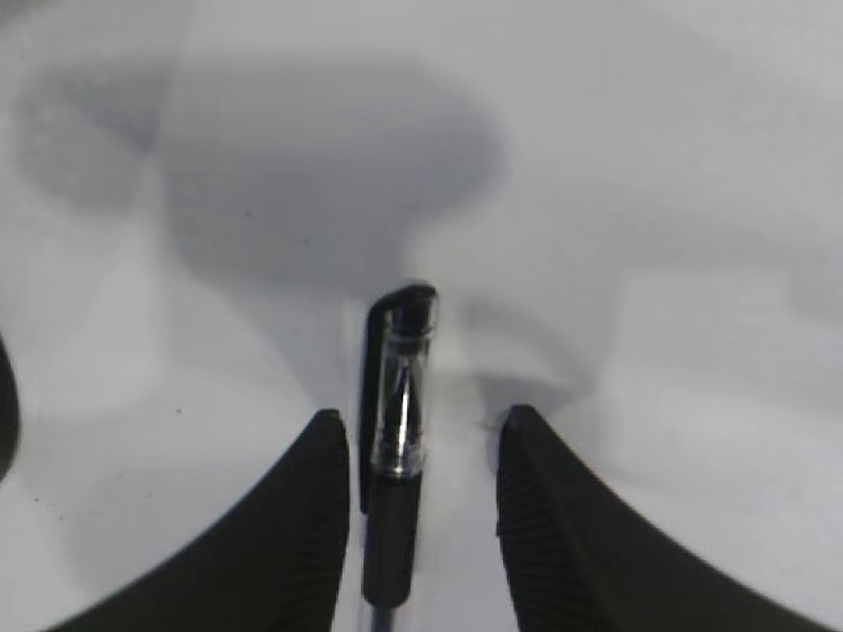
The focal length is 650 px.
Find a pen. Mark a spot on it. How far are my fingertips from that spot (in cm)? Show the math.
Where the fingertips would meet: pixel (417, 425), depth ≈ 12.1 cm
Pen: pixel (393, 449), depth ≈ 12.1 cm
Forward = object depth - fingertip depth = 12.1 - 12.1 = 0.0 cm
Right of the fingertips ≈ -0.5 cm
Down from the fingertips ≈ 0.4 cm
Straight-line distance = sqrt(forward^2 + right^2 + down^2) = sqrt(0.0^2 + (-0.5)^2 + 0.4^2) = 0.6 cm
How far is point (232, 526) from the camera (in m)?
0.079
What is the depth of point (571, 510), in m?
0.083
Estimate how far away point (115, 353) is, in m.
0.143
